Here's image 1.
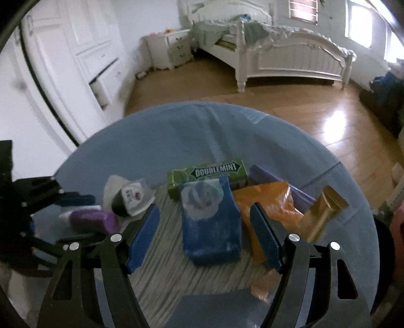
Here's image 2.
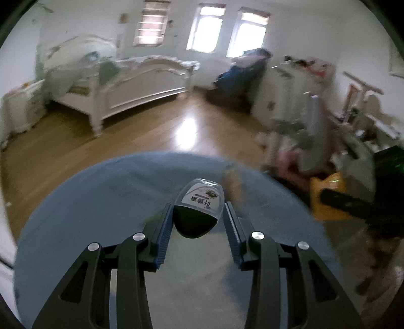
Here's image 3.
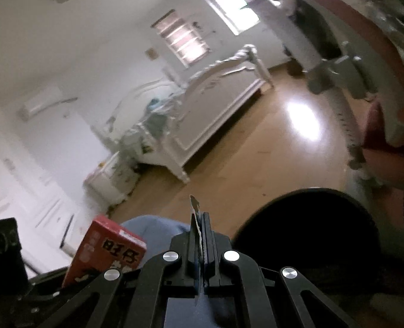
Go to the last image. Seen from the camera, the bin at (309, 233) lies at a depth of 33.2 centimeters.
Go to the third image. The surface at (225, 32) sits 305.8 centimeters from the camera.
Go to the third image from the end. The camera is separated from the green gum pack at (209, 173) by 15.4 centimeters.
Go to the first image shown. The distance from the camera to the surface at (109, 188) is 17.9 centimeters.
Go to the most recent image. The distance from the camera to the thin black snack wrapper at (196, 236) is 9.5 centimeters.
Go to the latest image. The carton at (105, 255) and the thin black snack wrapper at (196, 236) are 7.8 centimeters apart.
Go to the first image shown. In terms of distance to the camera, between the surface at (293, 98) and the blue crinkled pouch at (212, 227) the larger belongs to the surface at (293, 98).
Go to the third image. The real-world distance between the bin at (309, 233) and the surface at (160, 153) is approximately 139.4 centimeters.
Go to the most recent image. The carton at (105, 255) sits 11.4 centimeters from the camera.
